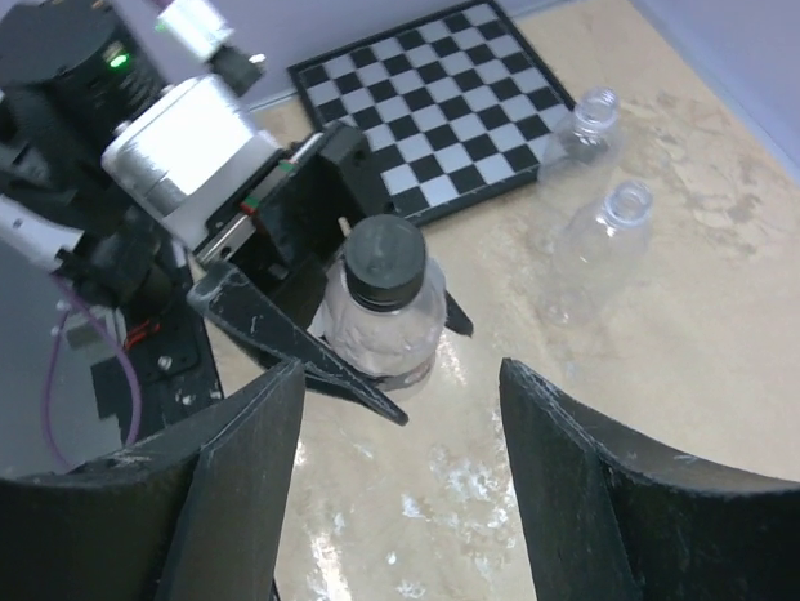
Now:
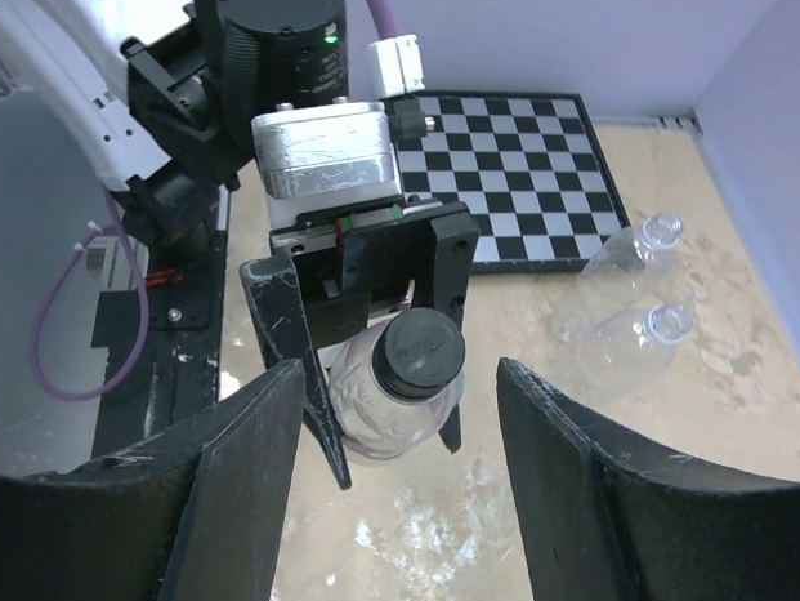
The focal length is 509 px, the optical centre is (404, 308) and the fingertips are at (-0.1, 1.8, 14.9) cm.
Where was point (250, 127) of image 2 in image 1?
[102, 168]
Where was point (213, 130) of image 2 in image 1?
[73, 188]
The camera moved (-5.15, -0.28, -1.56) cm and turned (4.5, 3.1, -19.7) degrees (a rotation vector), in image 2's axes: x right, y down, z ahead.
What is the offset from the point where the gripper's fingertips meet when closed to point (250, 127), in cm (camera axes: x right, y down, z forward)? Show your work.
In image 1: (102, 168)
Lens distortion: small
With the camera's turn undone = (102, 168) rotated by (-4.5, -3.1, 19.7) degrees = (132, 108)
Shift in x = 132 - 250 = -118 px
Pixels from centre = 132 - 404 = -272 px
Depth = (focal length × move right - pixels from centre × move ahead) / shift = (509 × (-5.15) - (-272) × (-1.56)) / (-118) = (-2621.35 - 424.32) / (-118) = -3045.67 / (-118) = 25.8 cm
Right of the camera ≈ -7.9 cm
Down from the camera ≈ -9.3 cm
From the fingertips = (right, down, depth) - fingertips = (-7.9, -9.3, 25.8) - (-0.1, 1.8, 14.9) = (-7.8, -11.1, 10.9) cm
Would the fingertips close on that exact spot? no
